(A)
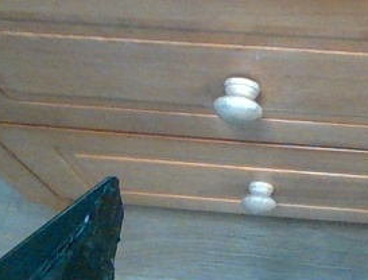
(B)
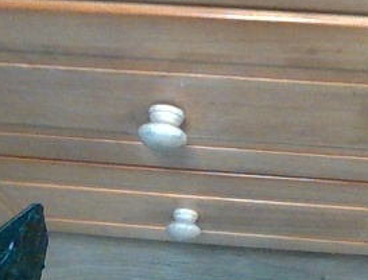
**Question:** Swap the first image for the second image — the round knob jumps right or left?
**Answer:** Left

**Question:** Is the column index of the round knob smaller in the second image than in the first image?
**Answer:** Yes

